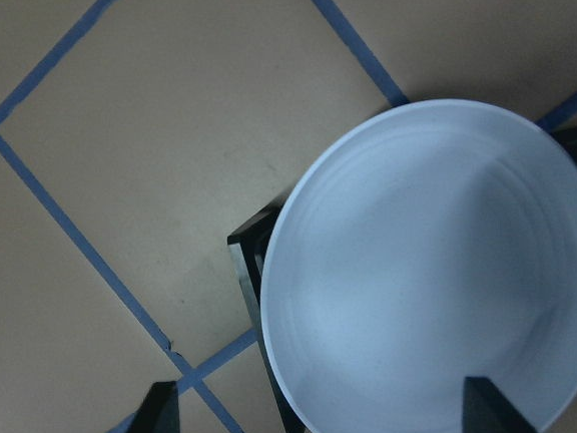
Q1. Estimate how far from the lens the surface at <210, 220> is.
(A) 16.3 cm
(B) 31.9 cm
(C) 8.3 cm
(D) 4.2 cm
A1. (B) 31.9 cm

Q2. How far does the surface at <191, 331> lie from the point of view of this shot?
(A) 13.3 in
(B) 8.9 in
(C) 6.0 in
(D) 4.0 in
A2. (A) 13.3 in

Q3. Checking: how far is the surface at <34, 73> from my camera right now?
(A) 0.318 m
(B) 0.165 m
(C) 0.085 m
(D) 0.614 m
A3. (A) 0.318 m

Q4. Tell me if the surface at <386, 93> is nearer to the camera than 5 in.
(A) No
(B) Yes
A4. (A) No

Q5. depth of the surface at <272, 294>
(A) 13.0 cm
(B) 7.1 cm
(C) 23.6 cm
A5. (C) 23.6 cm

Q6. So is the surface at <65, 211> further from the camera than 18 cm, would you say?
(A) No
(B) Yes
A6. (B) Yes

